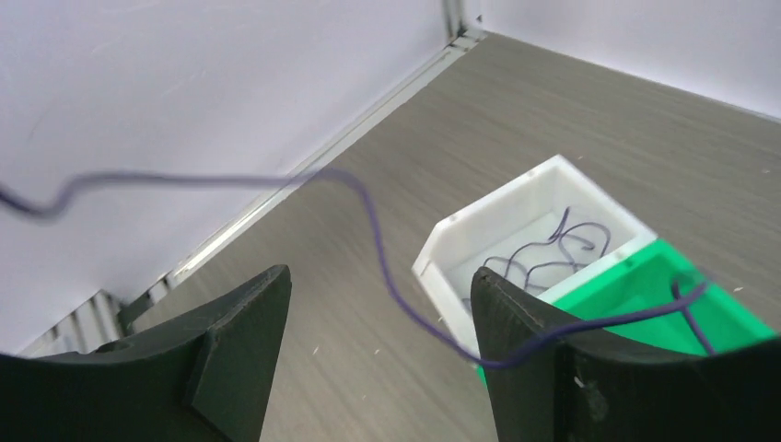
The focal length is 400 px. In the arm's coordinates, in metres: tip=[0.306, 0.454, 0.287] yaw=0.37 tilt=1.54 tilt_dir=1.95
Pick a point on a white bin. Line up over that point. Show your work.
White bin: at (511, 218)
Where the gripper would land: (460, 426)
Gap right in the image ≈ 0.081 m
Gap up in the image ≈ 0.186 m
Image right, in the arm's axes = (cos(yaw), sin(yaw)) = (cos(0.37), sin(0.37)) = (0.932, 0.362)
Image up, in the arm's axes = (-sin(yaw), cos(yaw)) = (-0.362, 0.932)
Move = gap right · image right + gap up · image up = 0.081 · (0.932, 0.362) + 0.186 · (-0.362, 0.932) = (0.008, 0.203) m
Target = tip + move = (0.306, 0.454) + (0.008, 0.203) = (0.314, 0.657) m
Length of the move = √(0.008² + 0.203²) = 0.203 m
Lined up already (within 0.02 m)? 0.203 ≥ 0.02, so no
